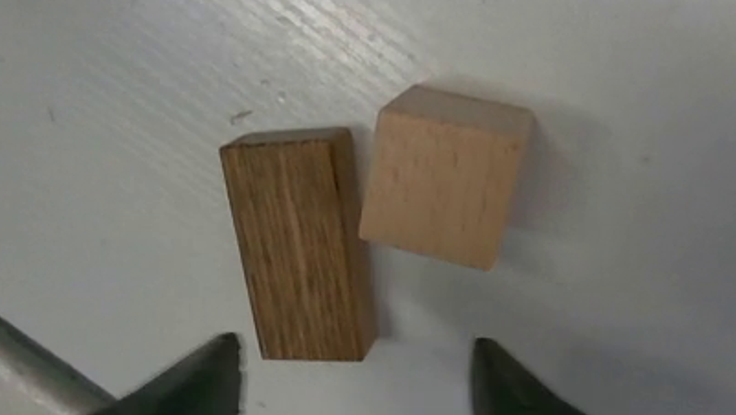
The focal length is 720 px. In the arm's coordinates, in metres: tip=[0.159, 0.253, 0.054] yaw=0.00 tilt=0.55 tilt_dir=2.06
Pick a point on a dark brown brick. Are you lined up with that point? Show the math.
Dark brown brick: pixel (298, 245)
Going straight down, the gripper lands at: (410, 270)
Offset right in the image ≈ -0.026 m
Offset up in the image ≈ 0.009 m
Image right, in the arm's axes = (cos(yaw), sin(yaw)) = (cos(0.00), sin(0.00)) = (1.000, 0.000)
Image up, in the arm's axes = (-sin(yaw), cos(yaw)) = (0.000, 1.000)
Move = offset right × image right + offset up × image up = -0.026 × (1.000, 0.000) + 0.009 × (0.000, 1.000) = (-0.026, 0.009) m
Goal = tip + move = (0.159, 0.253) + (-0.026, 0.009) = (0.133, 0.262) m
Length of the move = √((-0.026)² + 0.009²) = 0.028 m
Lined up (within 0.02 m)? 0.028 ≥ 0.02, so no
